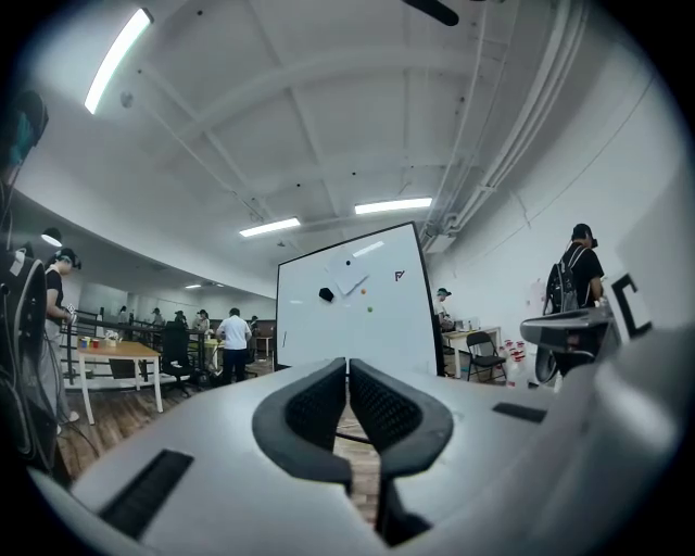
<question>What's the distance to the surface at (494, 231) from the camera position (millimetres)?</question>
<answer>Estimated at 2461 mm.</answer>
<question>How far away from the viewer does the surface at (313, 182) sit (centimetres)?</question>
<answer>It's roughly 294.3 cm from the lens.</answer>
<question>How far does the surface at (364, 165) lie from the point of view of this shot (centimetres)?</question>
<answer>It's about 261.7 cm away.</answer>
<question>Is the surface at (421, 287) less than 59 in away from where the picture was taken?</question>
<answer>yes</answer>
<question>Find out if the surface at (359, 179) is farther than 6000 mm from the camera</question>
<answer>no</answer>
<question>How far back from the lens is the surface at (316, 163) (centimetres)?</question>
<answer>About 253.0 cm from the camera.</answer>
